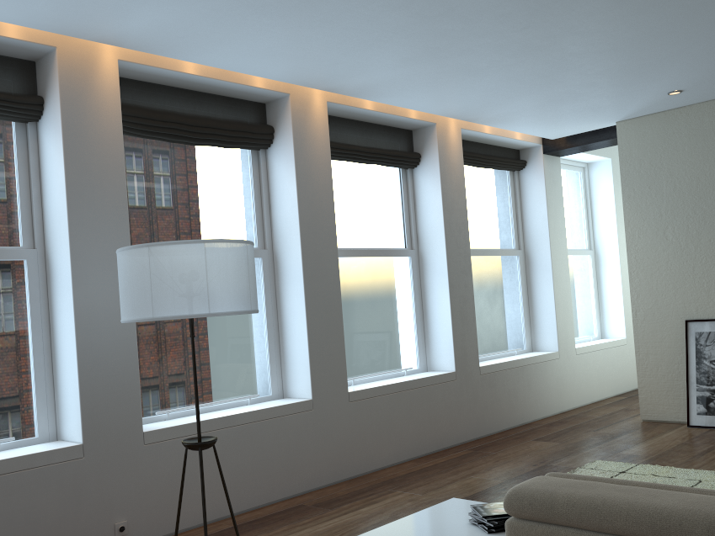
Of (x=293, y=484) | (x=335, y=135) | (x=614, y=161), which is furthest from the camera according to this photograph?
(x=614, y=161)

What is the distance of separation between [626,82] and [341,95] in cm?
230

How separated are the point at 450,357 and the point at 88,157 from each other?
3.85 metres

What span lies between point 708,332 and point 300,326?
3.92 metres

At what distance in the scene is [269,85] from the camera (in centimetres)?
556

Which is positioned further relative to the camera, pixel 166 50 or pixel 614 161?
pixel 614 161

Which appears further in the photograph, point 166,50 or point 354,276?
point 354,276

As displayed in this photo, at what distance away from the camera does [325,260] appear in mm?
5826

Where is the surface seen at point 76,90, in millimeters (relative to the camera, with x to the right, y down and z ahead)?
(-1675, -1058, 4420)

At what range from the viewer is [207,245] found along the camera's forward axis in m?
3.53

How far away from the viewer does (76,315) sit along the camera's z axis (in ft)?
14.1

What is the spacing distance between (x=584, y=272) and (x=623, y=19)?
5392mm

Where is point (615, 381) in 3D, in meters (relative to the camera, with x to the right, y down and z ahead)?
(3.19, 1.41, 9.35)

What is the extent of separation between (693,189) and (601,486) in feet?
17.7

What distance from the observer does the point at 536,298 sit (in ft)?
28.1

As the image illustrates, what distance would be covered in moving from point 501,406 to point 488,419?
0.87 ft

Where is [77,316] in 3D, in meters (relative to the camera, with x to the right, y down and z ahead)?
(-1.64, 0.28, 4.29)

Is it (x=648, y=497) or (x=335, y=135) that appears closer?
(x=648, y=497)

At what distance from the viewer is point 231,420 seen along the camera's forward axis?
5029 millimetres

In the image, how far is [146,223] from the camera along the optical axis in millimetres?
5107

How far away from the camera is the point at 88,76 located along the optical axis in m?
4.49

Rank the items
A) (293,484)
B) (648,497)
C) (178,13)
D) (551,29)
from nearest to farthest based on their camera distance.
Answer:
1. (648,497)
2. (178,13)
3. (551,29)
4. (293,484)

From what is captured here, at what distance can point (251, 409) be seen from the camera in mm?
5250
